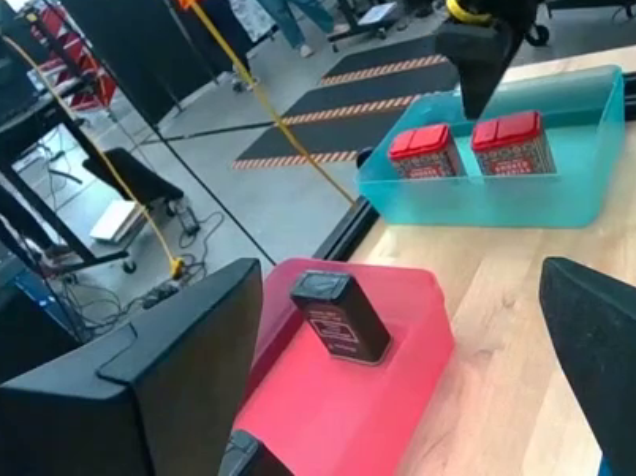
**How far up or down in the gripper frame must the TCP shift to be aligned with the black box at pixel 326,294?**
15.8 centimetres down

**From the wrist camera view, how far is the lid at pixel 513,128 from the fingertips?**
about 41.3 centimetres

**For the fingers to point straight at the pink tray at pixel 334,410, how much horizontal and vertical travel is needed?**
2.4 centimetres left, then 25.1 centimetres down

**How big is the sideways gap from the hand to the black box at pixel 326,294, and which way?**
3.0 centimetres left

